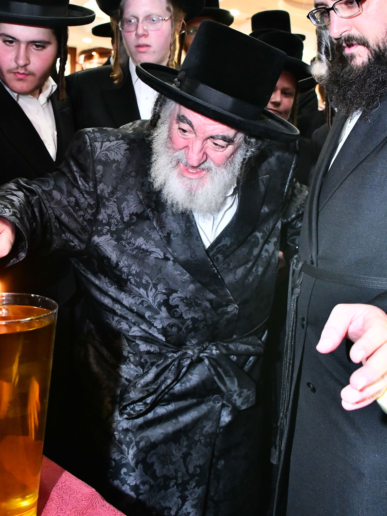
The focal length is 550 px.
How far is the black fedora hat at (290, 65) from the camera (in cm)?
208.0
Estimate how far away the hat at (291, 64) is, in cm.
208.0
